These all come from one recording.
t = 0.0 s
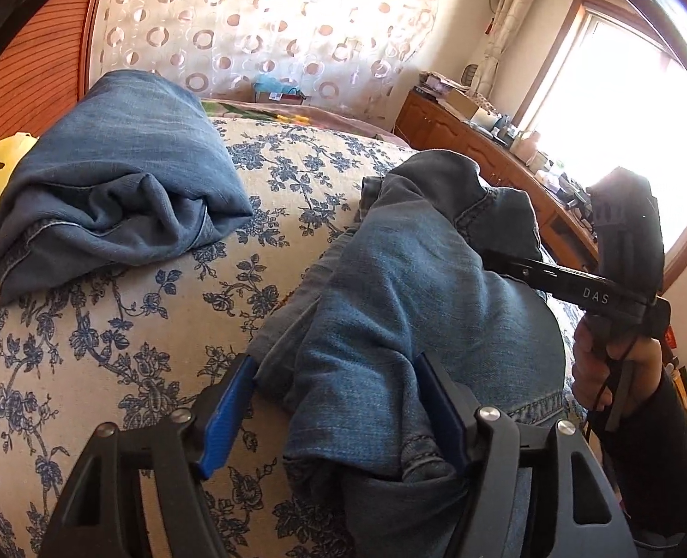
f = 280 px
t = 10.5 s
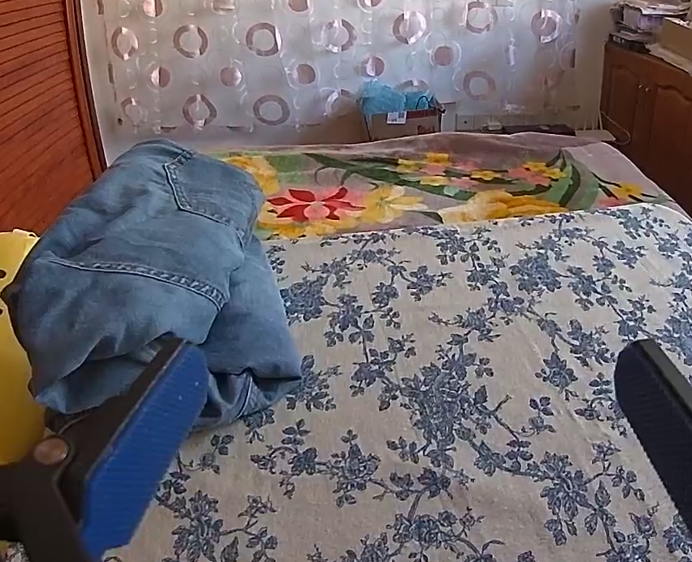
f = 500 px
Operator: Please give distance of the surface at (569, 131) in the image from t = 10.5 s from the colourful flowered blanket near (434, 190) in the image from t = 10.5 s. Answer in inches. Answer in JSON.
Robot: {"estimate_in": 50.6}
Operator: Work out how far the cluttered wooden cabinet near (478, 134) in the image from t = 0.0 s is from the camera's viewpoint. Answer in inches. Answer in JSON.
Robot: {"estimate_in": 56.1}
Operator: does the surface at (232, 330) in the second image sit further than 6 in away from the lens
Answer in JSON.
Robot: {"estimate": true}
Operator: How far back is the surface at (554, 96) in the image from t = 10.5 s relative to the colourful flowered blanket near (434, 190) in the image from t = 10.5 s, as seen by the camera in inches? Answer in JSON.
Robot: {"estimate_in": 32.1}
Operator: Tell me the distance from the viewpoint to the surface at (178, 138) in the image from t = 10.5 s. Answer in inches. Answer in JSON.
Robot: {"estimate_in": 83.8}
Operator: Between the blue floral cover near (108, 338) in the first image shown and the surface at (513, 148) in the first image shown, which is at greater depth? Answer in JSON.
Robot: {"estimate": "surface at (513, 148) in the first image shown"}
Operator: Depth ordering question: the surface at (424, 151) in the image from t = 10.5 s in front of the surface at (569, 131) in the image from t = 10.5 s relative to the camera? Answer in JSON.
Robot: {"estimate": true}
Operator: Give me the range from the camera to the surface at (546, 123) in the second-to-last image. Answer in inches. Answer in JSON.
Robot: {"estimate_in": 54.9}
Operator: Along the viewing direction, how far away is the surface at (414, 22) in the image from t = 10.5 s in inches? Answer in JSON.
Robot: {"estimate_in": 74.7}
